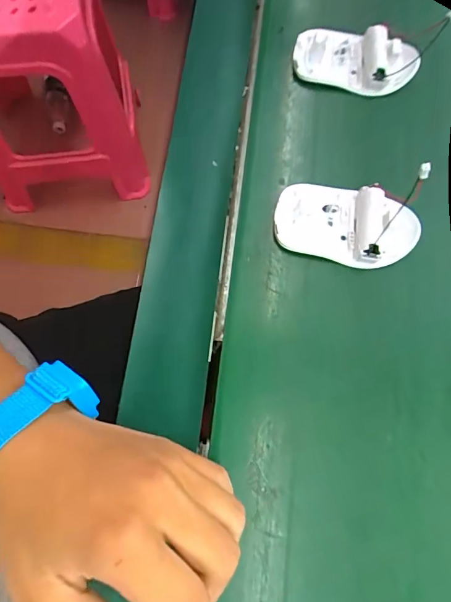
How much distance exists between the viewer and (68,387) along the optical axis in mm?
204

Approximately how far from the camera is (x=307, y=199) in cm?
28.7

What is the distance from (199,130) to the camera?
309mm

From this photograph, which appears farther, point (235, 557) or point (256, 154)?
point (256, 154)

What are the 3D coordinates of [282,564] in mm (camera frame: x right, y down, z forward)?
(32, 149, 229)

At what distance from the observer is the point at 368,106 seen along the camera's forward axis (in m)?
0.327

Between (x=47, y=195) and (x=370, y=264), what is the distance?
106.9 centimetres

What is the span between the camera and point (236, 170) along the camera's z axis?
0.304 m

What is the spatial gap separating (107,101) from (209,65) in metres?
0.654

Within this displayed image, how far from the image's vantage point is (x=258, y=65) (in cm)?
34.0

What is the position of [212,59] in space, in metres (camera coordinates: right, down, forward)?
(-0.011, -0.194, 0.327)

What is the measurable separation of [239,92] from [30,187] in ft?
3.122

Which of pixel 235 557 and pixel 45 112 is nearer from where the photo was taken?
pixel 235 557

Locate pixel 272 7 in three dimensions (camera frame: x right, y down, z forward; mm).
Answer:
(42, -259, 358)

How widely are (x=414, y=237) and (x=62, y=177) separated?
3.312 ft

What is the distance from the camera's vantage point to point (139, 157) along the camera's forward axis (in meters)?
1.068

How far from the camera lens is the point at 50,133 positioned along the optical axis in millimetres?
1212

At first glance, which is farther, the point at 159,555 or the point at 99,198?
the point at 99,198

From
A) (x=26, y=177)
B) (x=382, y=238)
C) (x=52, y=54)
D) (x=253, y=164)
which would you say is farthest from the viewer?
(x=26, y=177)

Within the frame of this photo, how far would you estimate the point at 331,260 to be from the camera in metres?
0.282

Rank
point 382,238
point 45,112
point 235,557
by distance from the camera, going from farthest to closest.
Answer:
point 45,112
point 382,238
point 235,557

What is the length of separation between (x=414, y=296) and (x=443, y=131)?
0.152 metres

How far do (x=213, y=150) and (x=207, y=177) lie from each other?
0.084 ft
